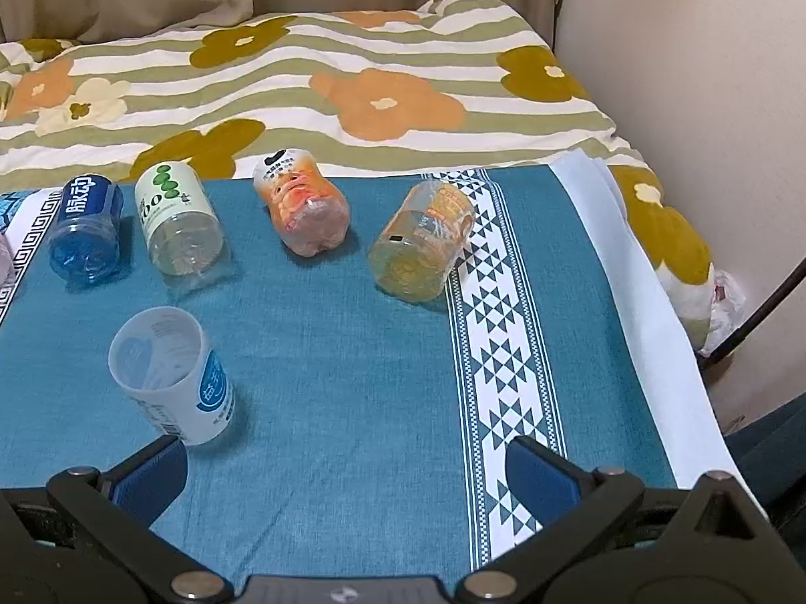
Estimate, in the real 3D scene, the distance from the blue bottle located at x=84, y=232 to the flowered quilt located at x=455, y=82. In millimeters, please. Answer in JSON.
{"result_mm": 813}

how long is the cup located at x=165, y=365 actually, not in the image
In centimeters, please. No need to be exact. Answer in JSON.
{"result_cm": 9}

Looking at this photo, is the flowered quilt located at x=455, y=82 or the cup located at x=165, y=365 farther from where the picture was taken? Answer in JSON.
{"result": "flowered quilt"}

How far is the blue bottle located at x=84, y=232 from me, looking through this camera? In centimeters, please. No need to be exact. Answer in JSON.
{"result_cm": 36}

